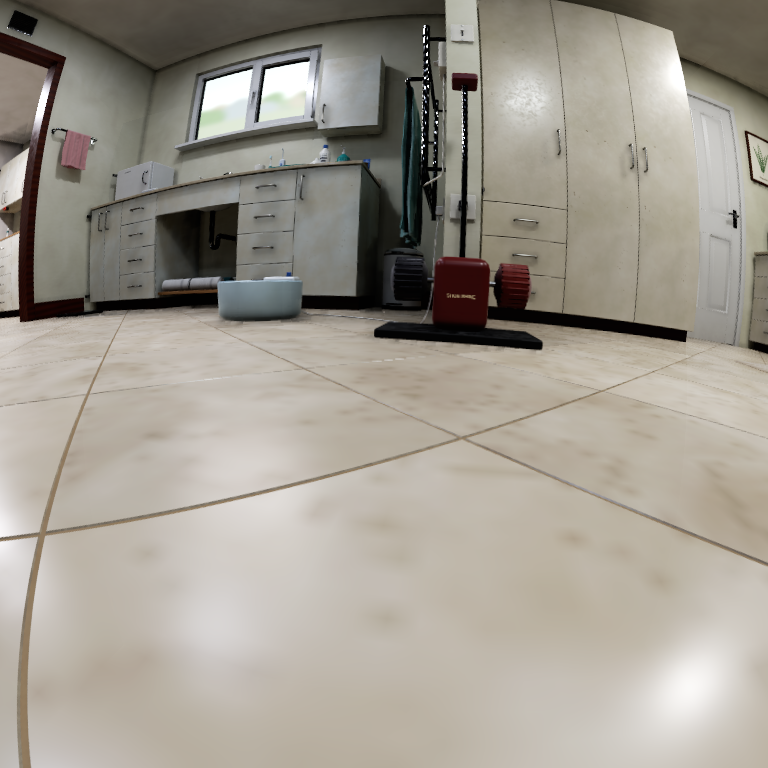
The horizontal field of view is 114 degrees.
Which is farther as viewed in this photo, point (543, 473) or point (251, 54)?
point (251, 54)

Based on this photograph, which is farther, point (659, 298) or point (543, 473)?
point (659, 298)

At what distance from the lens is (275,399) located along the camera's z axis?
17.18 inches

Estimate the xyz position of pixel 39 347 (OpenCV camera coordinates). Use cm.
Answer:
(-97.9, -10.4, 78.4)

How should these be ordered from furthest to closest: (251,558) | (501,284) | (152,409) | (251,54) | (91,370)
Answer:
(251,54) > (501,284) > (91,370) > (152,409) > (251,558)

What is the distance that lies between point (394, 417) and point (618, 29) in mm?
2756

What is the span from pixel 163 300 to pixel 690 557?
2929mm

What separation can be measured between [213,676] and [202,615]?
0.109 ft

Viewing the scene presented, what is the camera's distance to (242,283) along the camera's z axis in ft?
4.326

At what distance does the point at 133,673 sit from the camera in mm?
92

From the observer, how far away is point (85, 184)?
6.911ft

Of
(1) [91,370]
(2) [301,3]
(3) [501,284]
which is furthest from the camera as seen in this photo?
(2) [301,3]

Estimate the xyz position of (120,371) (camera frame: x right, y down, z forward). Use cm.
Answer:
(-44.0, -2.1, 54.1)

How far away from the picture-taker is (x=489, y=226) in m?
1.795

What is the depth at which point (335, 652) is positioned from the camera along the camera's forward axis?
0.397ft

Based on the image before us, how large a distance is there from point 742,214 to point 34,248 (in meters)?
5.270

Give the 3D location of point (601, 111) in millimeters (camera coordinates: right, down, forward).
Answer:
(1193, -1495, 1505)

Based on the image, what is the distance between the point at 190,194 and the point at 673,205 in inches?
114.91

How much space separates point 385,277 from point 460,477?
214.8 centimetres

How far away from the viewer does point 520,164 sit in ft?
5.520

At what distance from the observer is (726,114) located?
1.673m

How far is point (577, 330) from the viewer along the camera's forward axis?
1712mm

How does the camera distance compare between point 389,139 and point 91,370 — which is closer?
point 91,370
